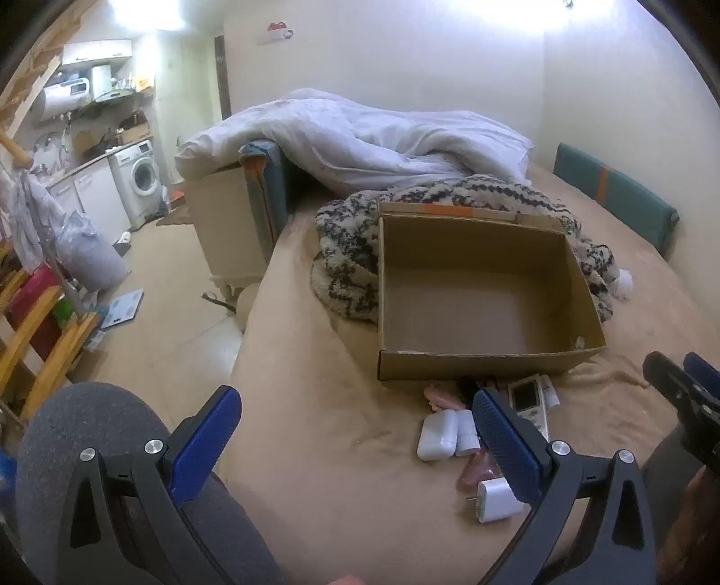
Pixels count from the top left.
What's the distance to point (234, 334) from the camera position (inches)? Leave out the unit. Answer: 39.7
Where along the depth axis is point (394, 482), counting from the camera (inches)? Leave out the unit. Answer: 9.1
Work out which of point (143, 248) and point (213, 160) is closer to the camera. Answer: point (213, 160)
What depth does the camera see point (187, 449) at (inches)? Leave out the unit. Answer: 2.6
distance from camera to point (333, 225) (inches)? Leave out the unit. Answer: 17.8
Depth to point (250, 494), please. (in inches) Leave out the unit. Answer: 8.4
